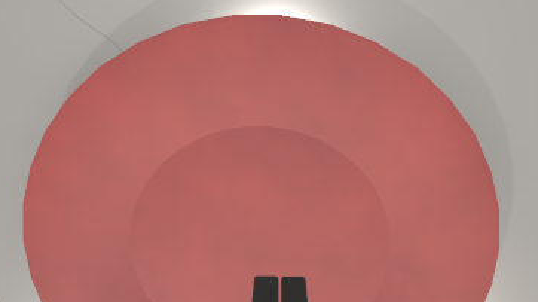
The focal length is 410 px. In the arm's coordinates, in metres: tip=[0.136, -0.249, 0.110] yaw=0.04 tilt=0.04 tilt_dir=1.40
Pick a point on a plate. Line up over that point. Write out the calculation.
Plate: pixel (263, 192)
Spot straight below the gripper: (278, 162)
Error right in the image ≈ -0.008 m
Error up in the image ≈ -0.017 m
Image right, in the arm's axes = (cos(yaw), sin(yaw)) = (cos(0.04), sin(0.04)) = (0.999, 0.040)
Image up, in the arm's axes = (-sin(yaw), cos(yaw)) = (-0.040, 0.999)
Move = error right × image right + error up × image up = -0.008 × (0.999, 0.040) + (-0.017) × (-0.040, 0.999) = (-0.007, -0.017) m
Goal = tip + move = (0.136, -0.249) + (-0.007, -0.017) = (0.129, -0.266) m
Length of the move = √((-0.007)² + (-0.017)²) = 0.018 m
Already lined up (within 0.02 m)? 0.018 < 0.02, so yes
